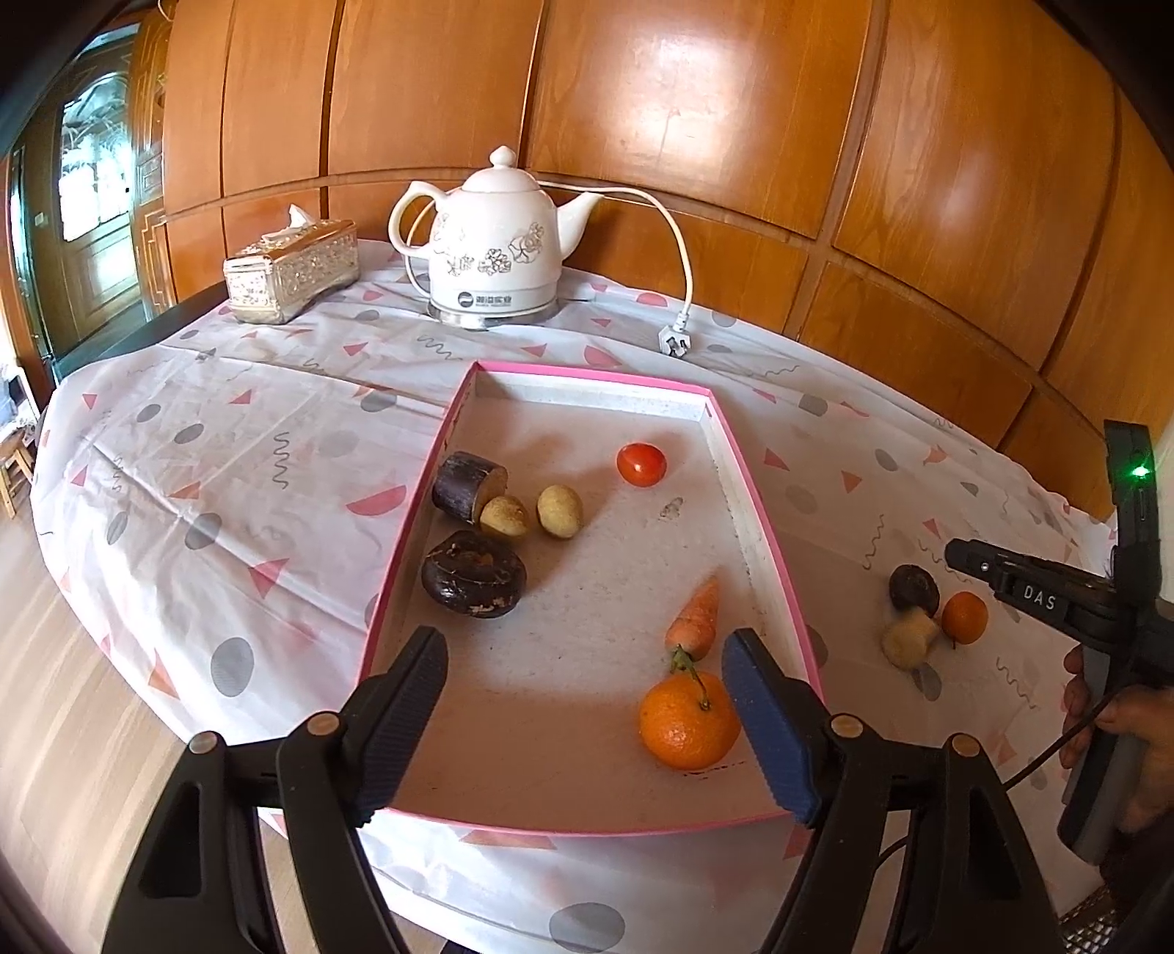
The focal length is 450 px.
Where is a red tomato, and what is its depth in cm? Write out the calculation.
Position in the image: (642, 464)
Edge pixels: (616, 465), (667, 465)
Apparent size = 667 - 616 = 51 px
True size ~ 3.2 cm
Depth = focal length * true size / apparent size = 450 * 3.2 / 51 = 28.2 cm
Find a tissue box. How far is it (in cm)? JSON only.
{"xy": [290, 271], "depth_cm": 40.9}
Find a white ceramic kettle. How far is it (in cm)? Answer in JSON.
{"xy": [493, 243], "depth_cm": 38.1}
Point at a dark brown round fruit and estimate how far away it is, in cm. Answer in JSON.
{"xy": [914, 587], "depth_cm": 24.4}
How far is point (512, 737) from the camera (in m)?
0.17
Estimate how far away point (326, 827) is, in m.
0.05
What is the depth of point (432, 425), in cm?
31.2
